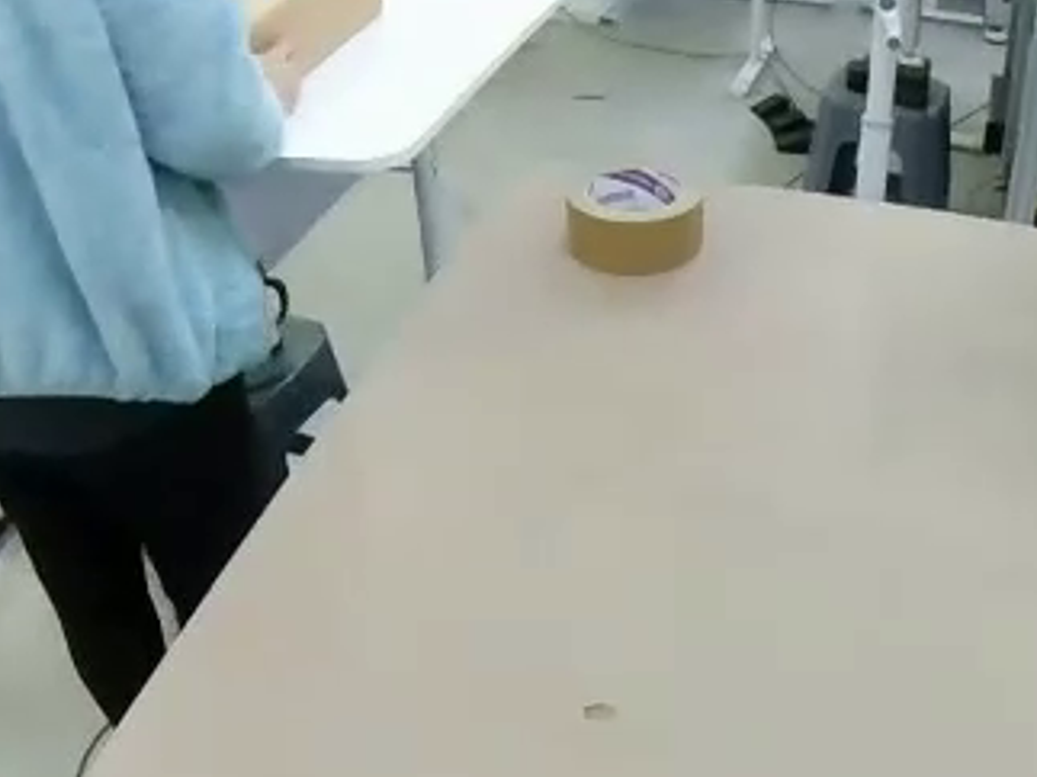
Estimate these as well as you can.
Measured across, the tape roll comes to 0.105 m.
Seen from the camera, the tape roll lies at a depth of 0.859 m.
In the real scene, the cardboard box at pixel [300, 1] and the tape roll at pixel [637, 219] are separated by 0.653 m, point to point.
